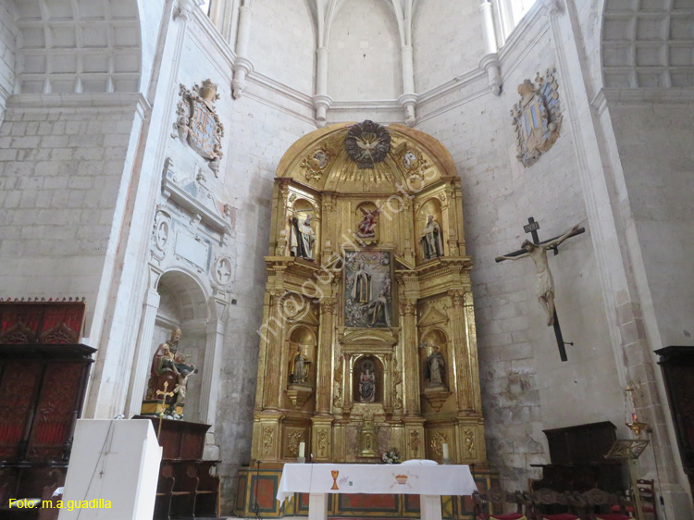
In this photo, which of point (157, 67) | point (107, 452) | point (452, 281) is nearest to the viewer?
point (107, 452)

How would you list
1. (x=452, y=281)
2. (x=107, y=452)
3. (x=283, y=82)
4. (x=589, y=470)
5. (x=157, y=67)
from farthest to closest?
1. (x=283, y=82)
2. (x=452, y=281)
3. (x=157, y=67)
4. (x=589, y=470)
5. (x=107, y=452)

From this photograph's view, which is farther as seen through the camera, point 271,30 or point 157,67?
point 271,30

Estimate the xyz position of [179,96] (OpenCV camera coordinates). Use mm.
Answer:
(-3509, -3413, 10734)

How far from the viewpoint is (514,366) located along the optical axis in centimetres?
1071

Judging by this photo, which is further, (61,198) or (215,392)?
(215,392)

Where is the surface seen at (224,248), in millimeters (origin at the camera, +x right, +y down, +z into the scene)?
(-2759, -260, 11562)

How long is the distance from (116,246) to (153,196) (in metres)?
1.38

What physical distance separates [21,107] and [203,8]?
6227 mm

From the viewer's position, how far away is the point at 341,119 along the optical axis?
49.3ft

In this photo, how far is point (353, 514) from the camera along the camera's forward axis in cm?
972

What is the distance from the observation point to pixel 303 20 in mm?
15938

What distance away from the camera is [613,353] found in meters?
8.40

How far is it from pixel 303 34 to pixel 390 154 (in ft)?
17.7

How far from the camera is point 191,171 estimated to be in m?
10.8

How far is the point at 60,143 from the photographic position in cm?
861

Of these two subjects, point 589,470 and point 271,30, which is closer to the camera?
point 589,470

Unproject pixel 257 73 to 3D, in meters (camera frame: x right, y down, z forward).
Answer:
(-2.40, -5.02, 13.83)

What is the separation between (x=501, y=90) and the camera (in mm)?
13055

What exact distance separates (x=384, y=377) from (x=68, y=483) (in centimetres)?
810

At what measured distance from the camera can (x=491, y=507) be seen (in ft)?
31.6

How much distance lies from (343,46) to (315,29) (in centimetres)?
104

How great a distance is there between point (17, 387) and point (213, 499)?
393 centimetres
